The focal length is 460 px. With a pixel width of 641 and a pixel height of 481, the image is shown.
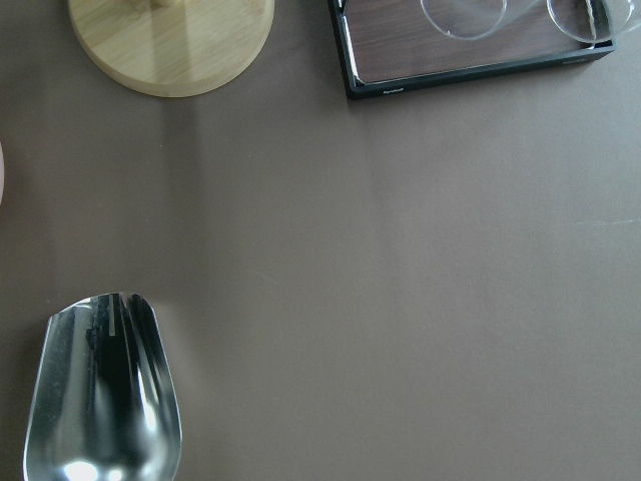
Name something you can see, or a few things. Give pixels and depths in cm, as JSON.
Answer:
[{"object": "steel scoop", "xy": [100, 401], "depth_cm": 30.0}]

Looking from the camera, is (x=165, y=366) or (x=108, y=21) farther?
(x=108, y=21)

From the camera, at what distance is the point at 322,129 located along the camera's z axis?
350mm

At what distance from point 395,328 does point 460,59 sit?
0.689ft

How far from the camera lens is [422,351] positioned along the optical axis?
1.127ft

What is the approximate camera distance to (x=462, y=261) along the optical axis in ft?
1.149

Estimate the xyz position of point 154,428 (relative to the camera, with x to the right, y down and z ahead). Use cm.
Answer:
(-10.9, 12.3, 30.1)

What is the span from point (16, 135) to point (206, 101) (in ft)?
0.454

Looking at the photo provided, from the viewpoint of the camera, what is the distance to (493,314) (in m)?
0.349

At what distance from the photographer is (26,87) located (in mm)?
337

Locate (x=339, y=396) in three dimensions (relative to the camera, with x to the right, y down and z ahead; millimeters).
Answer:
(13, 115, 337)

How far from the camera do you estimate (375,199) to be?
13.73 inches

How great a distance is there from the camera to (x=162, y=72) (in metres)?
0.335

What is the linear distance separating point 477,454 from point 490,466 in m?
0.013

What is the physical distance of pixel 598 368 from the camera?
1.154 ft

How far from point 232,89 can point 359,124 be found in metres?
0.098

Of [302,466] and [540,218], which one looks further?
[540,218]
